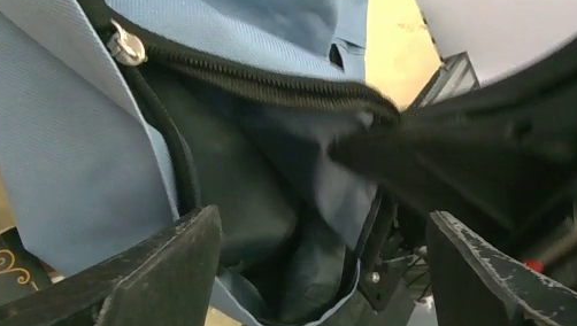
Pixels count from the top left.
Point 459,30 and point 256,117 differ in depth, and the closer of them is point 256,117.
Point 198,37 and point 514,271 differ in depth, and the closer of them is point 514,271.
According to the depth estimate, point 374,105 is 189 millimetres from the camera.
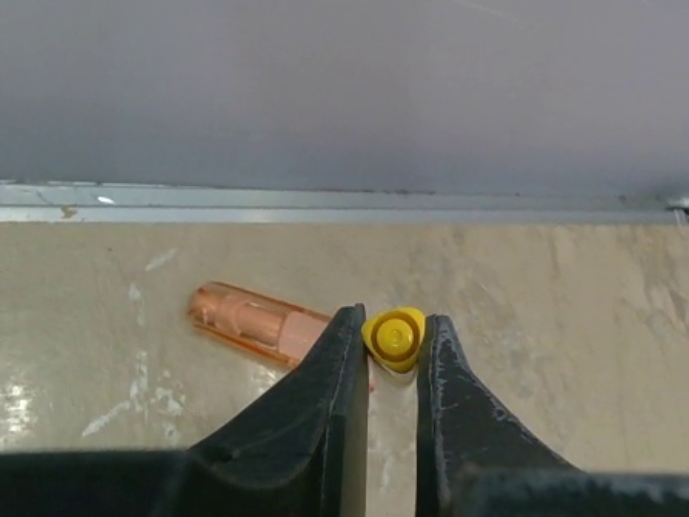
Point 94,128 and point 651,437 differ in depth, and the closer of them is point 94,128.
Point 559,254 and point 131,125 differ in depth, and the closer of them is point 131,125.
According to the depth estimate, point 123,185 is 315 millimetres from the camera.
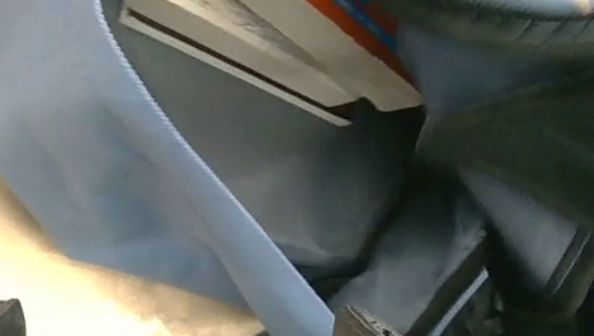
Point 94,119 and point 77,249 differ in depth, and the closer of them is point 94,119.
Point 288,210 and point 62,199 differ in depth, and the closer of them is point 62,199.
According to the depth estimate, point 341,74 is 313 millimetres from the camera.
